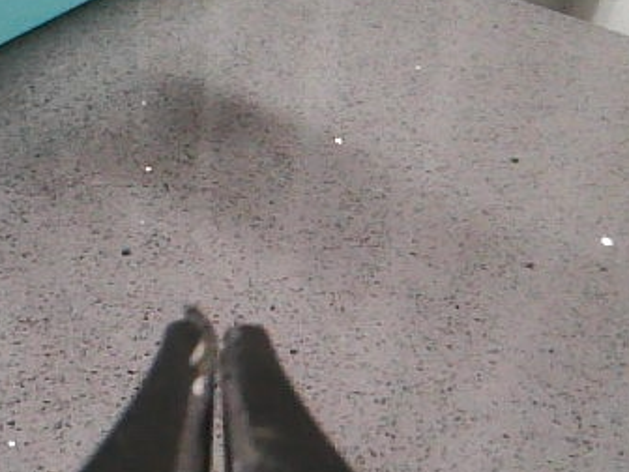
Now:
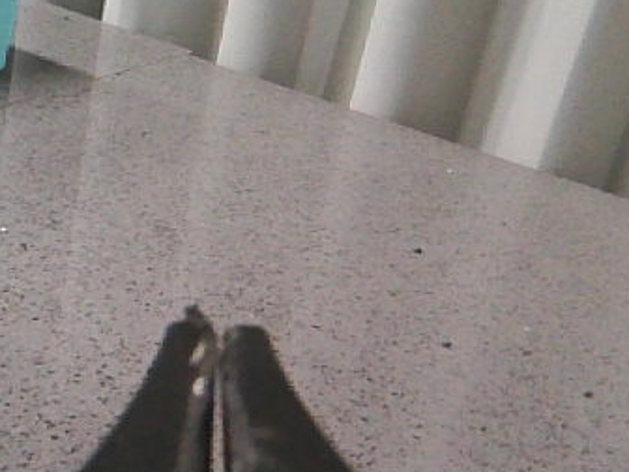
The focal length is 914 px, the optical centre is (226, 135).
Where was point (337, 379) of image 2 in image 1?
[429, 307]
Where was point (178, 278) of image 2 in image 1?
[296, 210]
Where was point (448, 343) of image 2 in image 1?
[531, 263]
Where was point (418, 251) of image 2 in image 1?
[514, 161]
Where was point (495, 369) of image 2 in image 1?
[570, 289]
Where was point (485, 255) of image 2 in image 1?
[579, 159]
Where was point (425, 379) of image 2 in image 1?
[506, 303]
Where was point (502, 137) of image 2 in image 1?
[619, 2]
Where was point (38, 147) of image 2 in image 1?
[170, 70]
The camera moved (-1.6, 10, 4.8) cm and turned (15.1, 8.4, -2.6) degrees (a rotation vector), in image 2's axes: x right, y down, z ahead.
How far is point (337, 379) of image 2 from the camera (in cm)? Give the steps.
In image 1: (429, 307)
Lens distortion: small
Corrected for the turn = (429, 307) rotated by (-15.1, -8.4, 2.6) degrees = (289, 576)
Disparity in y = 576 - 379 = 197 px
Pixels from centre = 576 - 135 = 441 px
Depth = (focal length · move down - pixels from centre · move ahead) / disparity = (914 · 10 - 441 · 4.8) / 197 = (9140 - 2116.8) / 197 = 7023.2 / 197 = 35.7 cm
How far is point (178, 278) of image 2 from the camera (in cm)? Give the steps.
In image 1: (296, 210)
Lens distortion: small
Corrected for the turn = (296, 210) rotated by (-15.1, -8.4, 2.6) degrees = (152, 464)
Disparity in y = 464 - 278 = 186 px
Pixels from centre = 464 - 135 = 329 px
Depth = (focal length · move down - pixels from centre · move ahead) / disparity = (914 · 10 - 329 · 4.8) / 186 = (9140 - 1579.2) / 186 = 7560.8 / 186 = 40.6 cm
